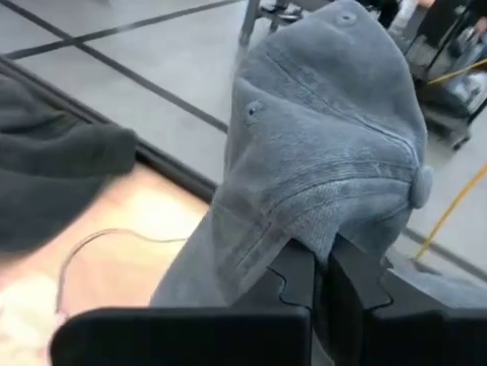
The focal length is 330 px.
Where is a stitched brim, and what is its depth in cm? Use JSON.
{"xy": [17, 207], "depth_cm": 29.7}
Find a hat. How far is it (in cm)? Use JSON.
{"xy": [38, 159], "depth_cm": 31.7}
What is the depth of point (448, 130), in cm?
287.3
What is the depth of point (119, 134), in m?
0.367
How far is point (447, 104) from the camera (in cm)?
300.4
